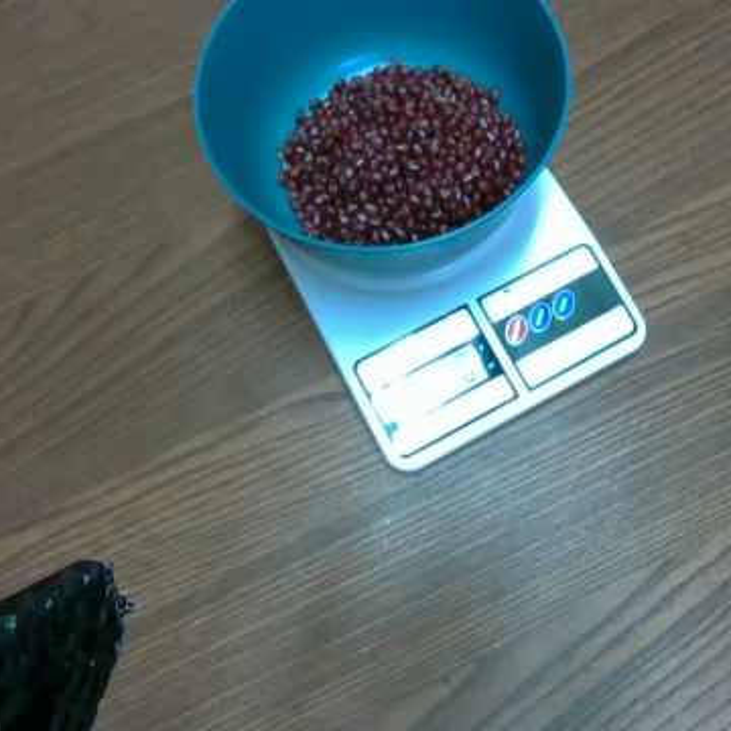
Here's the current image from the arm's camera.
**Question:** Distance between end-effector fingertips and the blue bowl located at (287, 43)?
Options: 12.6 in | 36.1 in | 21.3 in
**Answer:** 12.6 in

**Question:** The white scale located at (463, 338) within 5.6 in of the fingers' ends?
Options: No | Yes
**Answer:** No

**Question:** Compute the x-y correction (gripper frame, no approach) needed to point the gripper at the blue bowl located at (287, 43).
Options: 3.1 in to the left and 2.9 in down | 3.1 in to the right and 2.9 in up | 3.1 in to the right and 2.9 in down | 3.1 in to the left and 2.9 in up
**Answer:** 3.1 in to the left and 2.9 in up

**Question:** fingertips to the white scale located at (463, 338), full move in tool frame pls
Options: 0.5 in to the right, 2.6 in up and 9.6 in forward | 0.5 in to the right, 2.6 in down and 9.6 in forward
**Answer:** 0.5 in to the right, 2.6 in down and 9.6 in forward

